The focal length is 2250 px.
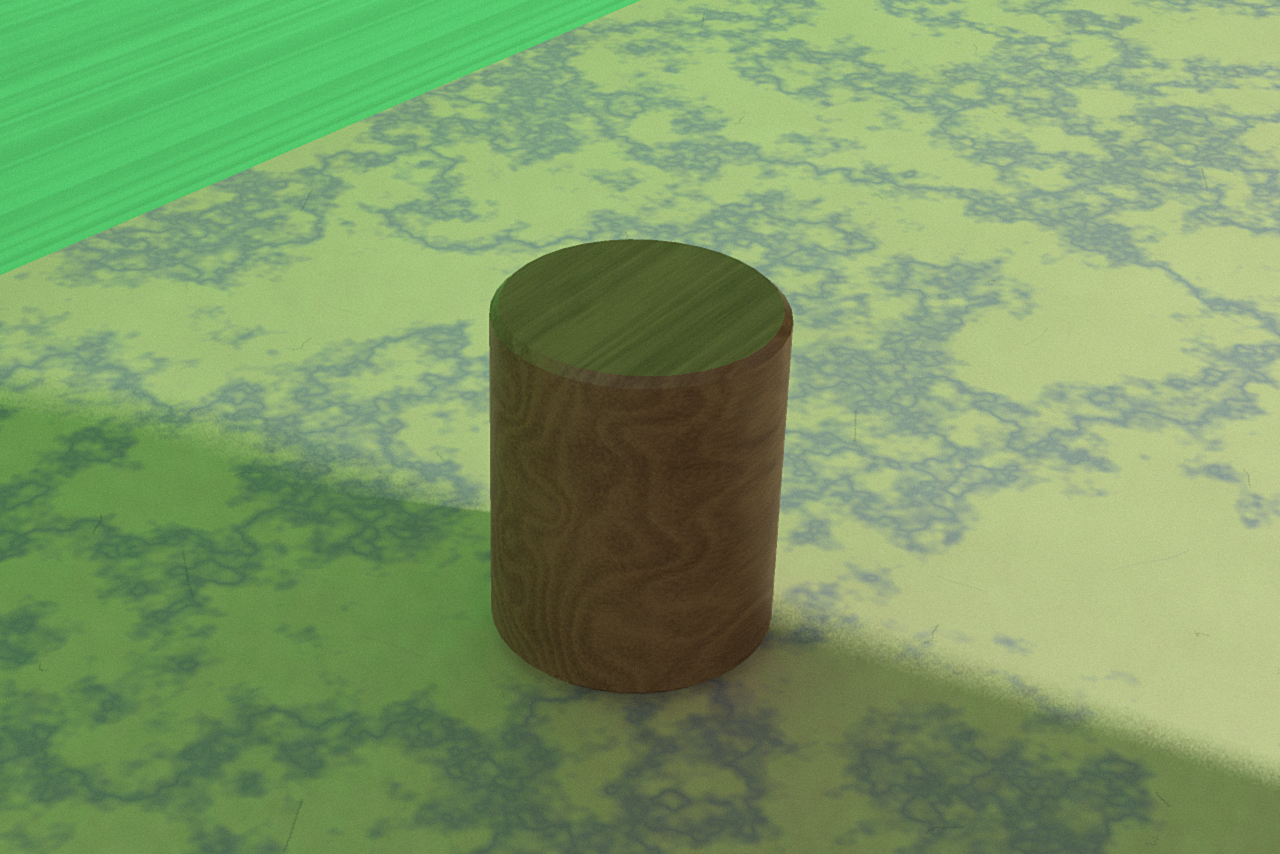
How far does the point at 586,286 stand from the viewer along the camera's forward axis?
35.9cm

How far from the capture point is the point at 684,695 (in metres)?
0.366

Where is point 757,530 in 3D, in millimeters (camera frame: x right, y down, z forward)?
(19, 17, 360)

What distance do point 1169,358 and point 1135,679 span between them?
0.112 metres

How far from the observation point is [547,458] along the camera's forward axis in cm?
34.6

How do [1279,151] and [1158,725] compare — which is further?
[1279,151]

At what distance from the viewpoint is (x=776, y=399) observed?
0.351 m

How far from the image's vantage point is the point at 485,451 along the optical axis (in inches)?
16.85

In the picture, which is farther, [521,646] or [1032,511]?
[1032,511]

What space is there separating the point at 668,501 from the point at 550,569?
2.4cm

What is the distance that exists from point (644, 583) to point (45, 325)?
0.172 metres

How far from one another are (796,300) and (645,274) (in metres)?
0.125

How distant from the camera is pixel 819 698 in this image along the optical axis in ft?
1.204

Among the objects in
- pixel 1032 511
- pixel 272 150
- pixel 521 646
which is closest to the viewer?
pixel 521 646

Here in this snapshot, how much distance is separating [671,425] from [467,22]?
0.865 ft

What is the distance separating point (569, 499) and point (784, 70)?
10.65 inches

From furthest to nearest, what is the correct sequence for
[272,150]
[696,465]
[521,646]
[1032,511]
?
1. [272,150]
2. [1032,511]
3. [521,646]
4. [696,465]

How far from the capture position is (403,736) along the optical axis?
0.356 metres

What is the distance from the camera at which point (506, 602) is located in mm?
370

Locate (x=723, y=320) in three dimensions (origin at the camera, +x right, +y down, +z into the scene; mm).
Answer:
(13, -17, 350)

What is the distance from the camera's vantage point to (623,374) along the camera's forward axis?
335 millimetres

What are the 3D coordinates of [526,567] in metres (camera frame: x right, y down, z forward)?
(-0.018, 0.023, 0.361)

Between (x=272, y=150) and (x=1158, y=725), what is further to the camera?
(x=272, y=150)
